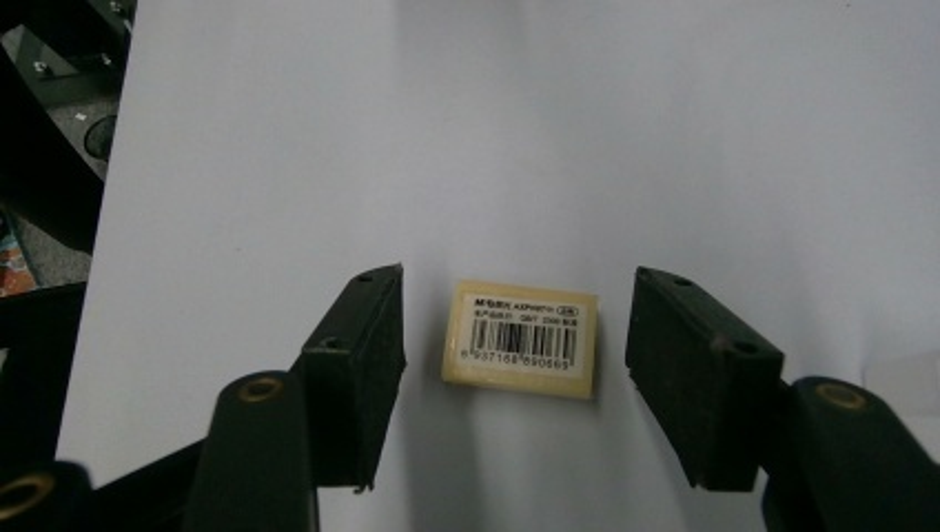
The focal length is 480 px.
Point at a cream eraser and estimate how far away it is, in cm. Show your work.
Location: (519, 329)
Edge pixels: (449, 329), (592, 347)
Size in the image = √((592 − 449)² + (347 − 329)²) = 144 px
True size ≈ 3.1 cm
Depth = focal length × true size ÷ size in the image = 480 × 3.1 ÷ 144 = 10.3 cm
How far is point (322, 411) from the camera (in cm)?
6.7
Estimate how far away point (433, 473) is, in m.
0.109
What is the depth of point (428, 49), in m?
0.149
